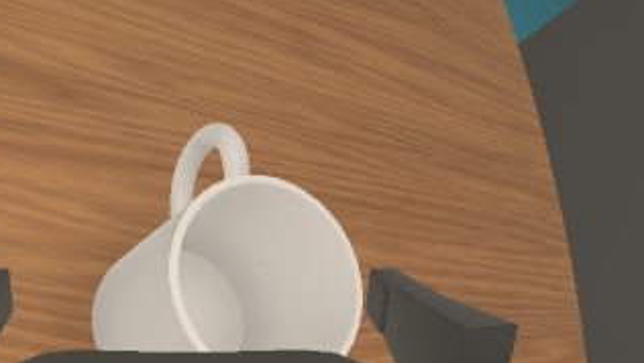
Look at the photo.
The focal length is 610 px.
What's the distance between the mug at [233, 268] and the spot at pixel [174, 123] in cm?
8.5 cm.
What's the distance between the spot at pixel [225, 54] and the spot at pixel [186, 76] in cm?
3.4 cm.
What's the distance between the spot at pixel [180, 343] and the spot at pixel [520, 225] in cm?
34.2 cm.
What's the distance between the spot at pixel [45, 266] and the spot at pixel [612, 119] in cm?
61.2 cm.
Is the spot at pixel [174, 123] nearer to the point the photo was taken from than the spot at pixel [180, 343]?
No.
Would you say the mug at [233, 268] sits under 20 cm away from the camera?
No.
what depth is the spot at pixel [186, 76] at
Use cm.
32.8 cm.
